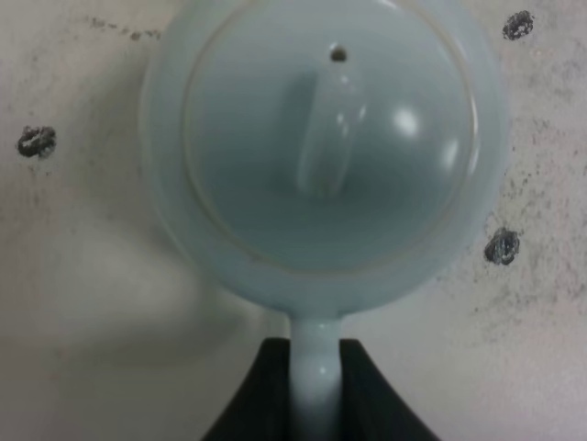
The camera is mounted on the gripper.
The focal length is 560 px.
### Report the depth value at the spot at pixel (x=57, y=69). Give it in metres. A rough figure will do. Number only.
0.18

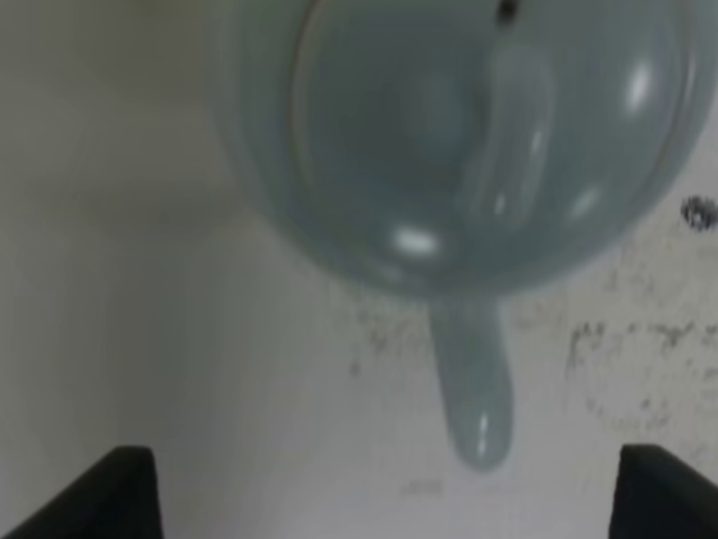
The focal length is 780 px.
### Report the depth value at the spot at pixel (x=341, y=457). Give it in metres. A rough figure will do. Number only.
0.22

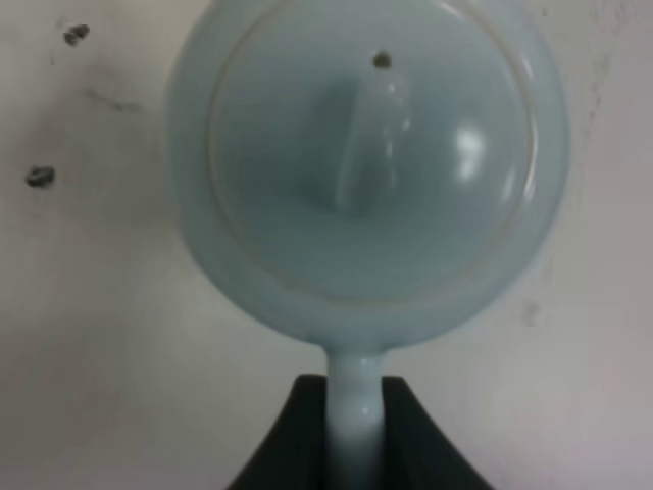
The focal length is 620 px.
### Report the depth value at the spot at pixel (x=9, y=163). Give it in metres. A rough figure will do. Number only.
0.27

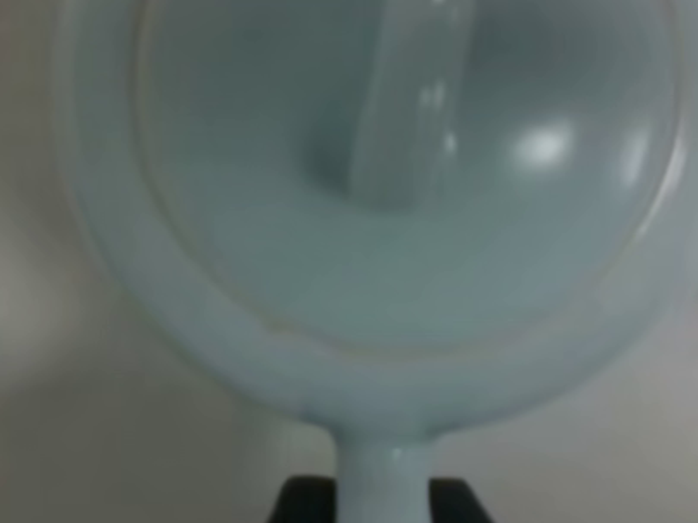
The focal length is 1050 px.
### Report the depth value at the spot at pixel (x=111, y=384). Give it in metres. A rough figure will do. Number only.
0.18

